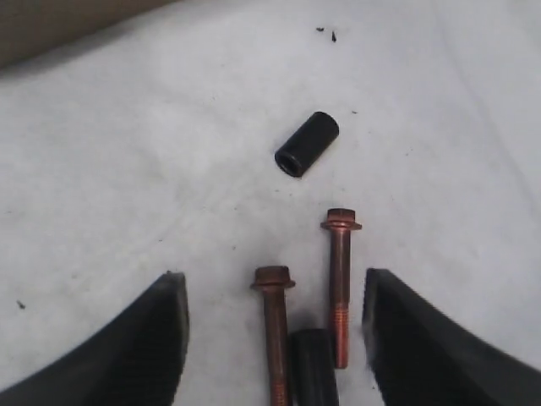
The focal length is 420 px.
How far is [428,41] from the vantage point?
29.4cm

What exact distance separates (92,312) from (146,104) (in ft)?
0.322

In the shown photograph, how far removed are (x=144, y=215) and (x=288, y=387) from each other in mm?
100

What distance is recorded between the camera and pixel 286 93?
0.238 meters

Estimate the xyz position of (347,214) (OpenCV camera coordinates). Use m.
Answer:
(0.039, 0.015, 0.215)

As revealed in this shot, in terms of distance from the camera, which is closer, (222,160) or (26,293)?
(26,293)

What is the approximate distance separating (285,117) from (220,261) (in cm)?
8.9

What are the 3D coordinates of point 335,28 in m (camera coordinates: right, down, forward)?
(0.040, -0.099, 0.265)

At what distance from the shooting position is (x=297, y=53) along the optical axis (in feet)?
0.816

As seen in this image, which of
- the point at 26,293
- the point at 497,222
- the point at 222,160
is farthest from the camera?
the point at 497,222

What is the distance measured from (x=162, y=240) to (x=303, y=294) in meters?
0.074

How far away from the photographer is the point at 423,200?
25.4cm

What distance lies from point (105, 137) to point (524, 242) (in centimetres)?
26.2

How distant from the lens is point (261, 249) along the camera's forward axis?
20.6cm

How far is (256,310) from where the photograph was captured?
0.647ft

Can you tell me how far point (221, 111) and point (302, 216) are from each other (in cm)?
7.0

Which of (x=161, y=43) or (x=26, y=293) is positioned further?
(x=161, y=43)

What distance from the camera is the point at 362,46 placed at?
0.884 ft

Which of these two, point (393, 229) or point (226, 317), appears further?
point (393, 229)

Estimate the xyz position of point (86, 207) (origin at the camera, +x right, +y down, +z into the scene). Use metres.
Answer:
(-0.080, 0.010, 0.182)

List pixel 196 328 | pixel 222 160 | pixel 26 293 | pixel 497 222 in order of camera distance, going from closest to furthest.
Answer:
pixel 196 328 → pixel 26 293 → pixel 222 160 → pixel 497 222

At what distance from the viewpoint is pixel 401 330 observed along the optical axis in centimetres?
8.8

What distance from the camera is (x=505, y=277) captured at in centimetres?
26.0
